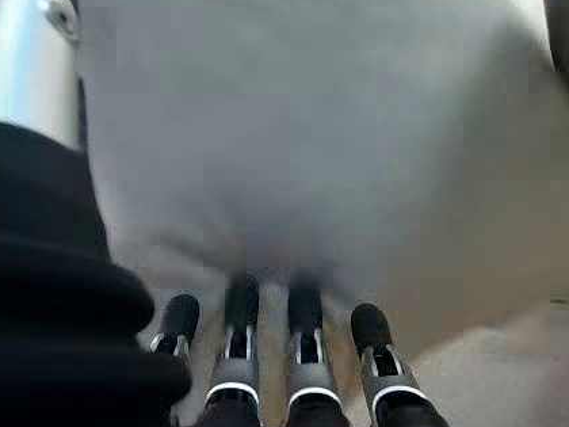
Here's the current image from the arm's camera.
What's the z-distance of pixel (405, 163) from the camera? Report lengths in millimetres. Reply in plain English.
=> Pixel (405, 163) sits about 234 mm away.
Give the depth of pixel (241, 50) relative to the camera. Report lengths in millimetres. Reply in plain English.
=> Roughly 235 mm.
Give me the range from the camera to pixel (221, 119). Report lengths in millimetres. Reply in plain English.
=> 229 mm from the camera.
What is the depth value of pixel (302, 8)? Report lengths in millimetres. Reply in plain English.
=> That's 239 mm.
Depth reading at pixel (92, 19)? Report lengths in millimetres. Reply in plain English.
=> It's roughly 236 mm from the lens.
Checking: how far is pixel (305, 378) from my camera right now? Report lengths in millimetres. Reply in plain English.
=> About 123 mm from the camera.
